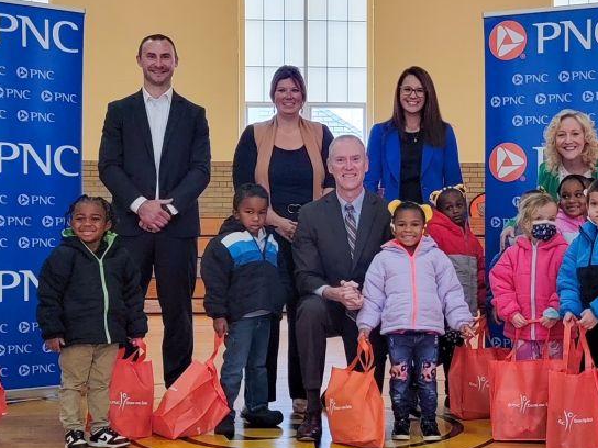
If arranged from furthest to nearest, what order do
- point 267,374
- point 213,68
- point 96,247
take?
point 213,68 → point 267,374 → point 96,247

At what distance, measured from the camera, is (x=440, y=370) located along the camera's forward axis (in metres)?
6.32

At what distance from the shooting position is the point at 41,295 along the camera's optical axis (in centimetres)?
363

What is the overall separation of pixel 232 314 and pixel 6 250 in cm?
147

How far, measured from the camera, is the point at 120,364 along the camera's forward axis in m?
3.83

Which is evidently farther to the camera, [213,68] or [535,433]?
[213,68]

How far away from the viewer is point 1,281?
4822mm

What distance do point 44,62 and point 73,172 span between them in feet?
1.98

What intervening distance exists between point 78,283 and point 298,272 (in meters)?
0.96

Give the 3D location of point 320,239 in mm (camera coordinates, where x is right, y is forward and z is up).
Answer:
(93, 4074, -70)

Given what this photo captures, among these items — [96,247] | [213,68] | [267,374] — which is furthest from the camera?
[213,68]

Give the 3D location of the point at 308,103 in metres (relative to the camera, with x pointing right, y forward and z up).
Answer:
(0.11, 11.55, 1.49)

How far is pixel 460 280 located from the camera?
4.32 metres

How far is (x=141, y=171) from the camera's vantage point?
4.35m

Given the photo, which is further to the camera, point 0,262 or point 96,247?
point 0,262

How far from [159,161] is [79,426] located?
4.31ft

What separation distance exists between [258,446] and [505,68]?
2.63 meters

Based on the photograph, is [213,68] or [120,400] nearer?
[120,400]

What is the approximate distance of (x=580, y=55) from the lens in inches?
200

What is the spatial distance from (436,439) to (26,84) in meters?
2.76

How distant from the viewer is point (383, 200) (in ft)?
13.7

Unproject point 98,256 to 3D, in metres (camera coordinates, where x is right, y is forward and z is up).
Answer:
(-0.81, 3.75, -0.13)

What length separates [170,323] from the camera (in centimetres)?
428
